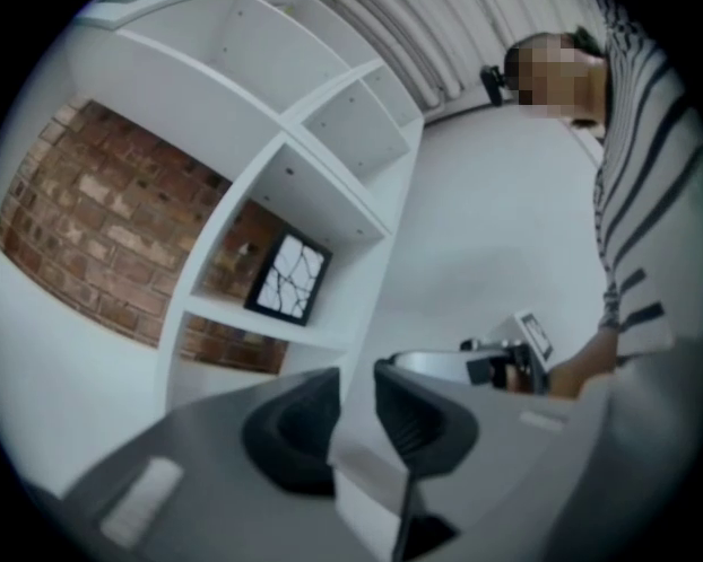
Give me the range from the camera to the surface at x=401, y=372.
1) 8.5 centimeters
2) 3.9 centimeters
1)
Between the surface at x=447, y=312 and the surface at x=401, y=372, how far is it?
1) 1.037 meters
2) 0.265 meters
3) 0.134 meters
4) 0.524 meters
4)
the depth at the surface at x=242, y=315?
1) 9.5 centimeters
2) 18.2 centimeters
2)
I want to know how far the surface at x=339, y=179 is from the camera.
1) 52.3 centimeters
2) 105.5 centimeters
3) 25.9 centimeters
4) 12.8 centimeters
3)
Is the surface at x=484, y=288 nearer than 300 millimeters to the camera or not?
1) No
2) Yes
1)
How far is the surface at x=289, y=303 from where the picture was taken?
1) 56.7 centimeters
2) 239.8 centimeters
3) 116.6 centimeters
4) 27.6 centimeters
4)
